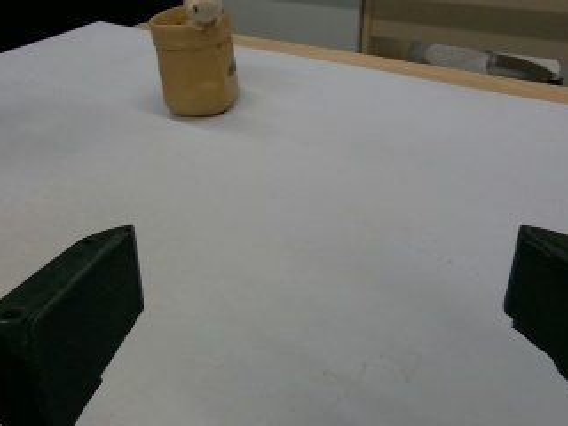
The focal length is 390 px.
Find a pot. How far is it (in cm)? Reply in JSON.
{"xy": [194, 63], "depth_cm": 32.0}
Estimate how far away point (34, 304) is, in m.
0.061
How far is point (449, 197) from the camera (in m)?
0.249
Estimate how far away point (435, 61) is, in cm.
174.0
